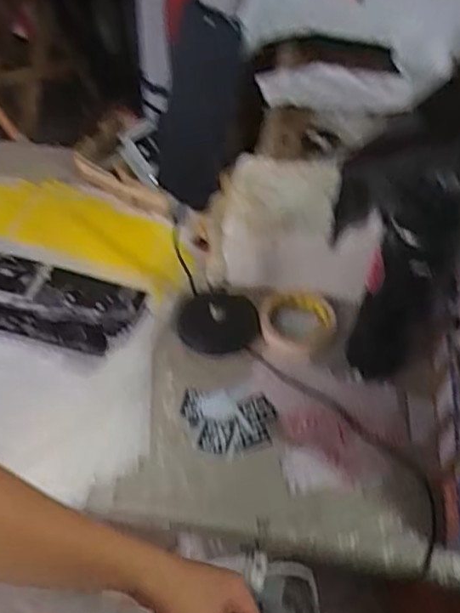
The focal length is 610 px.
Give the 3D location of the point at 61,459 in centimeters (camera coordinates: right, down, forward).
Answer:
(-19.2, 17.6, 66.7)

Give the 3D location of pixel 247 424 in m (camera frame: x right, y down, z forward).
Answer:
(0.020, 0.148, 0.725)

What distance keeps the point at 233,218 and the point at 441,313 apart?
0.290m

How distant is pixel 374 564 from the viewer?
623 millimetres

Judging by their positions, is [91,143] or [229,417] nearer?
[229,417]

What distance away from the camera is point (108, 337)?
800 mm

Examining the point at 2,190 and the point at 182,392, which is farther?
the point at 2,190

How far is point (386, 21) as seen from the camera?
1.402 m

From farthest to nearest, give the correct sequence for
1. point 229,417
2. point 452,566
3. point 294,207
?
point 294,207, point 229,417, point 452,566

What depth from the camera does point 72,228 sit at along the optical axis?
96.0 centimetres

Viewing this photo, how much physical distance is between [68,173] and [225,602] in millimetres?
750

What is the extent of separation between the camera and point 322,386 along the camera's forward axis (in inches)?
29.96

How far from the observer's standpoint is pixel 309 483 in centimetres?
66.9

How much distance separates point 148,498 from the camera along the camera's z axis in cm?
65.3

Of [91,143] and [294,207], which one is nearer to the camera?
[294,207]

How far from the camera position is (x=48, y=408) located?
2.323 feet

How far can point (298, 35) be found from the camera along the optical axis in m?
1.384

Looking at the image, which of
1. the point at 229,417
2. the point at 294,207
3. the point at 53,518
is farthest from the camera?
the point at 294,207

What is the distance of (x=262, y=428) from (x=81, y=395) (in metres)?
0.224

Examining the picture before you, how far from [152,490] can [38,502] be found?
0.248 metres

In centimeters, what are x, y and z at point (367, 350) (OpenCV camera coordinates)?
(17.1, 6.0, 75.9)

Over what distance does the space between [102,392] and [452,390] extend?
41.6 cm

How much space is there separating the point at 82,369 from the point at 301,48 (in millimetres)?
957
